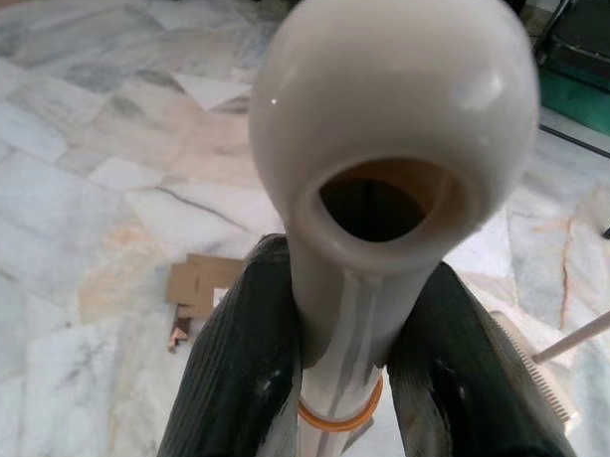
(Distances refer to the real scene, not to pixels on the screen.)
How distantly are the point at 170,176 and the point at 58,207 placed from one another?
10.93 inches

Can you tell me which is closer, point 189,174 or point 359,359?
point 359,359

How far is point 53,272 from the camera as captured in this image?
89.7 centimetres

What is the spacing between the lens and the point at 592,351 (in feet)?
2.892

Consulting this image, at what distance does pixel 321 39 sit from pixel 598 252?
4.106 ft

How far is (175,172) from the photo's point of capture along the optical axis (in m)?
1.095

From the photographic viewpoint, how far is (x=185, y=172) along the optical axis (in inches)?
43.22

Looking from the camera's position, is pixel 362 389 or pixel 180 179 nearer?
pixel 362 389

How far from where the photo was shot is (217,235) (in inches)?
38.52

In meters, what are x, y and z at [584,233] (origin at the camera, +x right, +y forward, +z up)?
(0.755, 1.076, -0.015)

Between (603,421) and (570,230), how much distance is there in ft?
1.597

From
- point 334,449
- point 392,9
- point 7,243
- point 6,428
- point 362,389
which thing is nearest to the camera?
point 392,9

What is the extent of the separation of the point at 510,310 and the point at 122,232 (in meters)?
0.925

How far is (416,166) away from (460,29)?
2.3cm

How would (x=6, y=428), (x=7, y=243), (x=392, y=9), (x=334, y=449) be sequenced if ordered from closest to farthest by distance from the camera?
(x=392, y=9)
(x=334, y=449)
(x=6, y=428)
(x=7, y=243)

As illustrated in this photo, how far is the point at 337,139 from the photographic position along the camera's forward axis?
0.061 meters

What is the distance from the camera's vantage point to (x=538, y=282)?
97.4 centimetres

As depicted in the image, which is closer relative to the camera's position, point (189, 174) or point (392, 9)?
point (392, 9)

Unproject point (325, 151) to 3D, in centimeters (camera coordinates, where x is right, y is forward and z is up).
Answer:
(0.3, 6.3, 1.2)

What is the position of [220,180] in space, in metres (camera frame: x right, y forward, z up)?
(-0.225, 1.089, 0.129)

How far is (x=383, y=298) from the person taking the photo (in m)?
0.062

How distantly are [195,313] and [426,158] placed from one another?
2.723 ft

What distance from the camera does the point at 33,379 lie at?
2.530 ft
